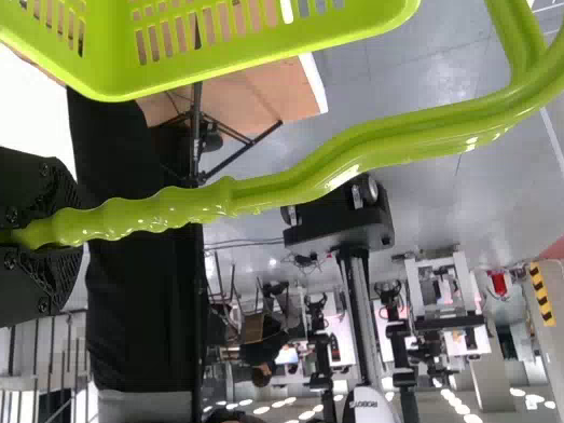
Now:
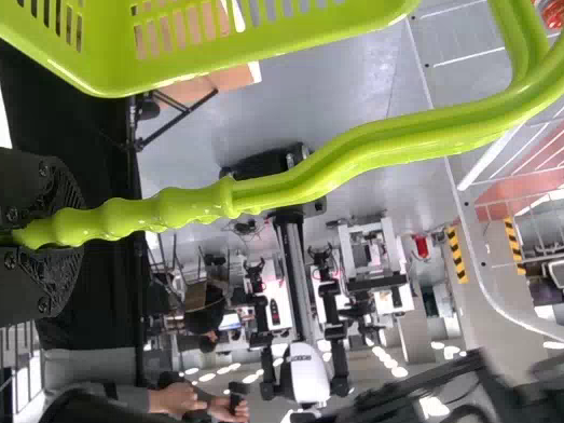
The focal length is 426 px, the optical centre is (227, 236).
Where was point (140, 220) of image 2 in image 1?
moved
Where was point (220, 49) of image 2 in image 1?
moved
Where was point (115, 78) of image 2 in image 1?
moved
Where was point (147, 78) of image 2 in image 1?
moved
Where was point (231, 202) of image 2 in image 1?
moved
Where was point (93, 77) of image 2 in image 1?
moved
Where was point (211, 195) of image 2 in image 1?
moved
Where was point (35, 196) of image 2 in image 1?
on the gripper
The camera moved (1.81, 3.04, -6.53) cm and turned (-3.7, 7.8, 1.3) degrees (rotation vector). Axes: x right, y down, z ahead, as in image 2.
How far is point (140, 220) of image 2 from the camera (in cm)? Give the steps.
Same point in image 1: it moved, so can't triangulate
Depth by eye ≈ 15.5 cm
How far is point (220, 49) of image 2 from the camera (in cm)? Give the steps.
Same point in image 1: it moved, so can't triangulate
Depth by eye ≈ 33.1 cm
